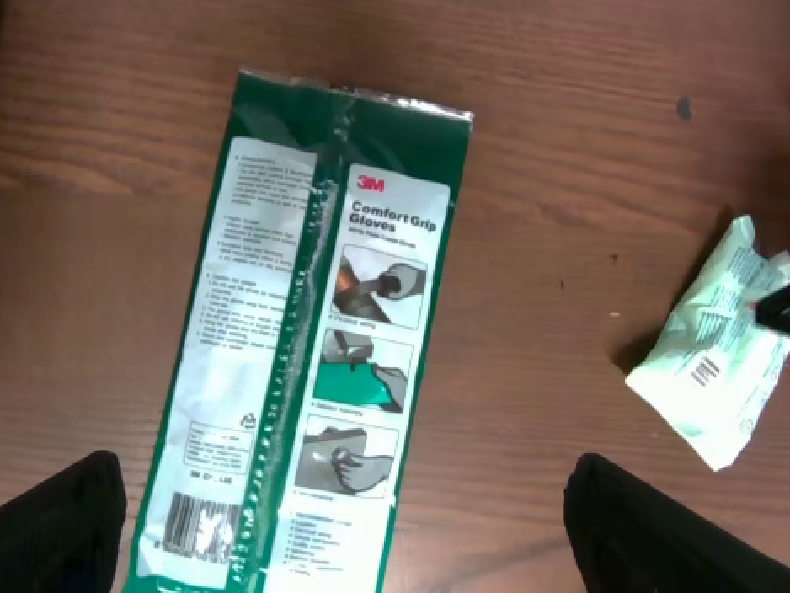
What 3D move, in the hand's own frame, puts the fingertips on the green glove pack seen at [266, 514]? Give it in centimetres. left by 3.8, down by 15.6 and forward by 13.2
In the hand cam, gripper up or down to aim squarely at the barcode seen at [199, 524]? down
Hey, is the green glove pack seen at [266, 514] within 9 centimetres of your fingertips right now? No
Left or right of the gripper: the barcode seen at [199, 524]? left
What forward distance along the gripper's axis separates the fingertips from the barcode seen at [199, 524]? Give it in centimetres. 12.6
